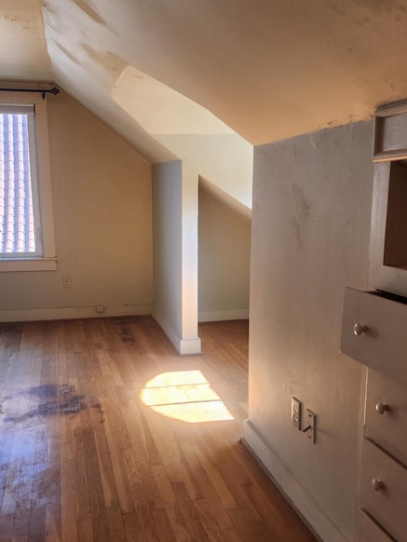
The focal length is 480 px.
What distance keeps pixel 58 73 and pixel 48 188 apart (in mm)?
1044

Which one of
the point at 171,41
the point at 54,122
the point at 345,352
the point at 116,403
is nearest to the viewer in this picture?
the point at 345,352

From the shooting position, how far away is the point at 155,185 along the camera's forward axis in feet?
14.8

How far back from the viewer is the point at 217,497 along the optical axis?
192 centimetres

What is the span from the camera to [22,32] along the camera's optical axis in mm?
2852

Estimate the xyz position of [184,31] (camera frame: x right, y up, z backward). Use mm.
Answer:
(-62, 760, -1584)

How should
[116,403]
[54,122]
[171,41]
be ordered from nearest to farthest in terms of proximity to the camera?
1. [171,41]
2. [116,403]
3. [54,122]

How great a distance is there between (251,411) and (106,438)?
744 mm

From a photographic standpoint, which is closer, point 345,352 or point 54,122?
point 345,352

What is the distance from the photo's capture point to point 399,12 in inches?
37.2

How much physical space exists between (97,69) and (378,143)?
1.99 metres

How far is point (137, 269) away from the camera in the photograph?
4.73 m

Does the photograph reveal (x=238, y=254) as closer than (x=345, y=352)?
No

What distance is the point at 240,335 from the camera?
13.6 feet

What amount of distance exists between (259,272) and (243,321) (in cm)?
242

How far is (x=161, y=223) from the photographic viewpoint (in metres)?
4.28

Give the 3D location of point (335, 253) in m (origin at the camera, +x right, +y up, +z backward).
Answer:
(0.42, 0.05, -1.60)

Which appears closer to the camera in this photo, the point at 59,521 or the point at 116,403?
the point at 59,521

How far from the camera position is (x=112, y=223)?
4.61m

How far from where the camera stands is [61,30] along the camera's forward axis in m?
2.55

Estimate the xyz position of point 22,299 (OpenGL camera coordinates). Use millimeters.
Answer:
(-1714, -272, -4481)

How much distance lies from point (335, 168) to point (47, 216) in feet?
11.2

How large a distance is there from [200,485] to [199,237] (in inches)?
105
